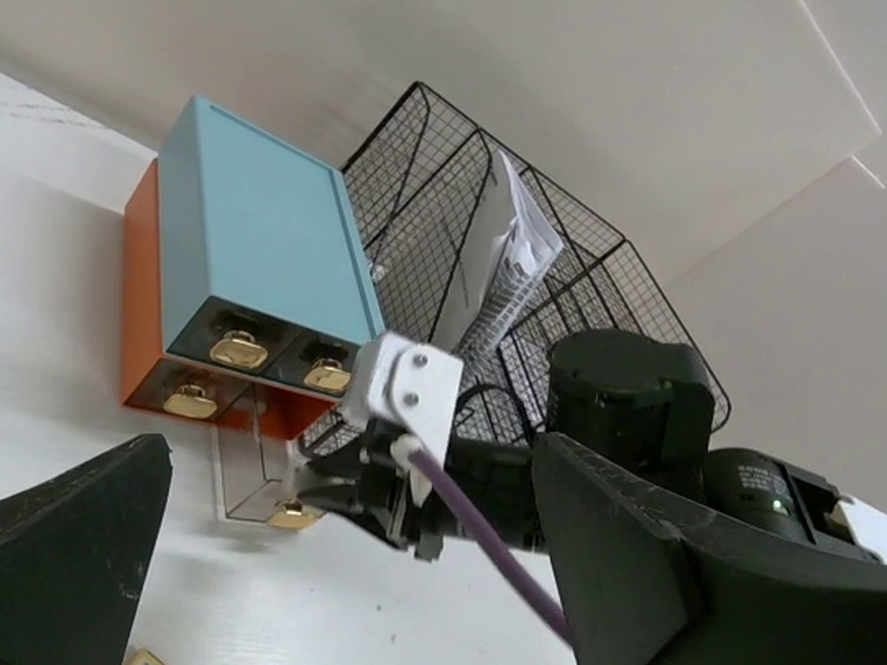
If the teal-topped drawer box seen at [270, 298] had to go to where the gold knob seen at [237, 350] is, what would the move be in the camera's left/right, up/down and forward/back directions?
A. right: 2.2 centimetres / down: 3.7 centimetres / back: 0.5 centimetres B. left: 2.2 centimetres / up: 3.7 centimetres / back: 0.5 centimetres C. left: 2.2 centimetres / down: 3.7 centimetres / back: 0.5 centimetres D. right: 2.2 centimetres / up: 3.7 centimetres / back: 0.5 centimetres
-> C
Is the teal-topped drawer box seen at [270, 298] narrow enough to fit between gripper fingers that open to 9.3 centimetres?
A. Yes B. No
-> B
